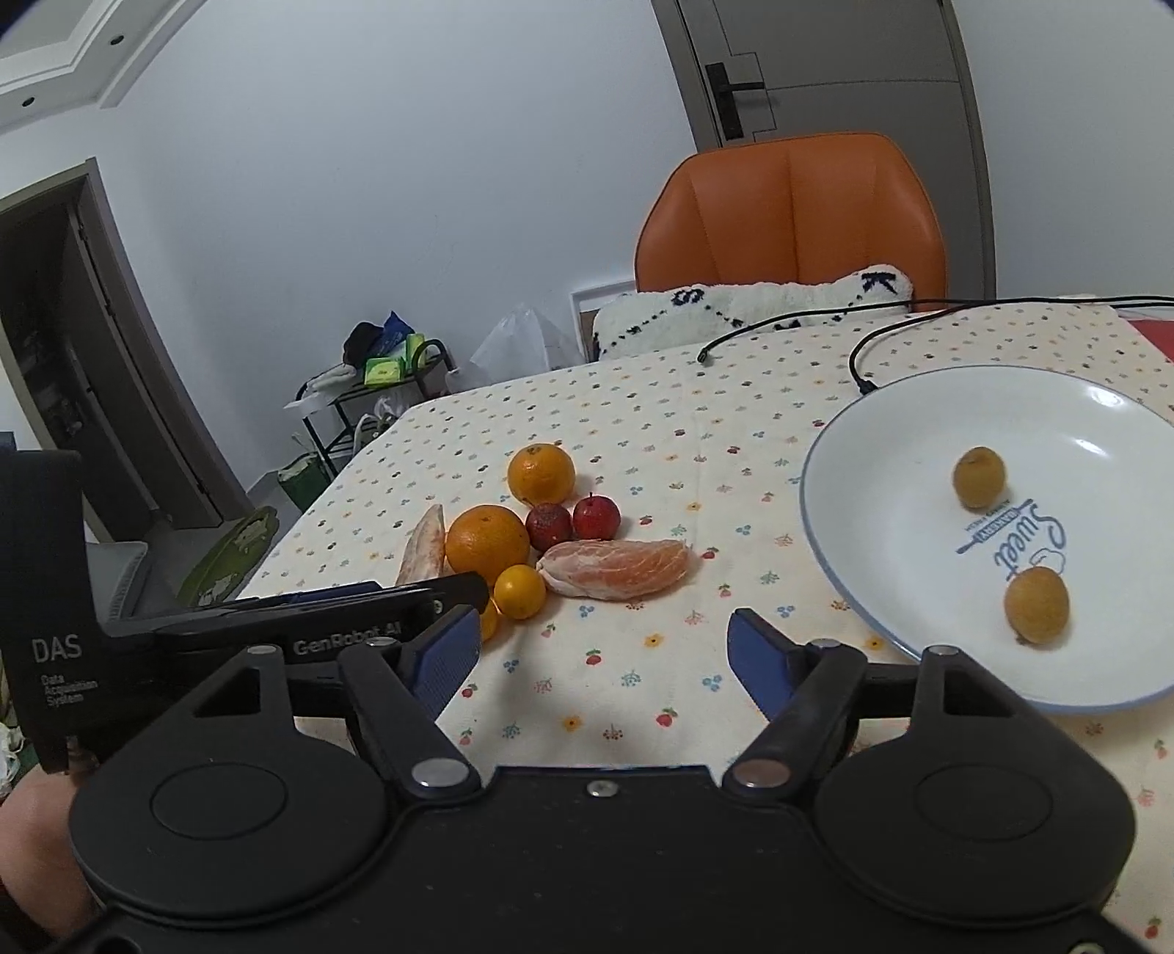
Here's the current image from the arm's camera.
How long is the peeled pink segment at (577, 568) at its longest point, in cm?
Approximately 6.8 cm.
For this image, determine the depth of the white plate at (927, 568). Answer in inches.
Approximately 7.6 in.
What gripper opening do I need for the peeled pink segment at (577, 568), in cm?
Approximately 2.6 cm.
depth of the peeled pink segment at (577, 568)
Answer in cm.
Approximately 23.6 cm.
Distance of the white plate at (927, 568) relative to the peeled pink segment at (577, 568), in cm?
Approximately 14.9 cm.
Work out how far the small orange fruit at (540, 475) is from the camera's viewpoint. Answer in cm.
Approximately 30.1 cm.
